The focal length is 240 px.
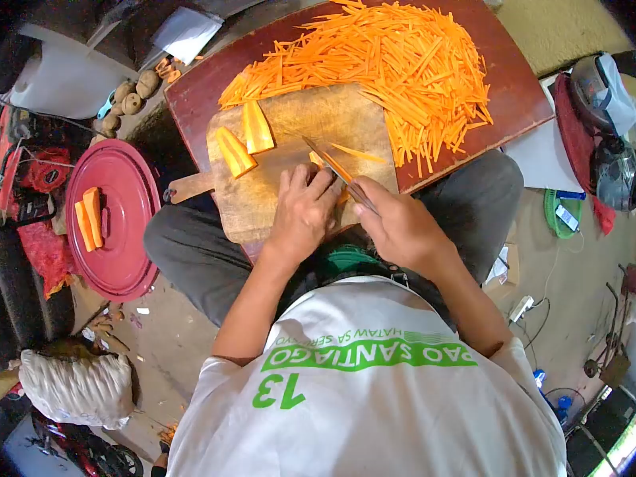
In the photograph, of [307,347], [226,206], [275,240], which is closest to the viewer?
[307,347]

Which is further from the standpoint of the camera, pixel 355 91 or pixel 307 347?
pixel 355 91

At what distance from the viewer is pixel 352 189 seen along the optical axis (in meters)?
0.298

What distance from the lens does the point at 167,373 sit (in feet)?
3.141

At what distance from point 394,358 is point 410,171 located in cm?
30.7

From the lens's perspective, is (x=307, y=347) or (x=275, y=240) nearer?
(x=307, y=347)

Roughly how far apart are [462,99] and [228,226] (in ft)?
1.474

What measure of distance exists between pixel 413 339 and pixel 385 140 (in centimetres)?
29.4

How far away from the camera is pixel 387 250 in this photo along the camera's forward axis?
275 millimetres

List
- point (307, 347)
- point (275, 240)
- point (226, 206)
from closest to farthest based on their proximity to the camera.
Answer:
point (307, 347) < point (275, 240) < point (226, 206)

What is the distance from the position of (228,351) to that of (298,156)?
0.329 meters

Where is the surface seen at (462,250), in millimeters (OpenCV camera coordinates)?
(258, 19, 379)

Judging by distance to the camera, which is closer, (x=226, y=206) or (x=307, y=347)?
(x=307, y=347)

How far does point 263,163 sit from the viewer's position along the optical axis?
1.214 ft

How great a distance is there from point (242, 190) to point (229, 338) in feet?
0.778

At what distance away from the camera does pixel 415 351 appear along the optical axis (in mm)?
220

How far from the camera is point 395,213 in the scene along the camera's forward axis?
262 millimetres

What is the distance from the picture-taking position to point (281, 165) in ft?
1.214

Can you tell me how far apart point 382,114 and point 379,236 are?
214mm

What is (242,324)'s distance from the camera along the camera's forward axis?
34.6 cm

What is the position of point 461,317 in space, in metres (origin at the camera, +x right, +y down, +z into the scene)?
(0.188, 0.101, 0.267)

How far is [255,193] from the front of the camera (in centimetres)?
37.4

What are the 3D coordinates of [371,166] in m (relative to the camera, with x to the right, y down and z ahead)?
(0.083, -0.113, 0.364)
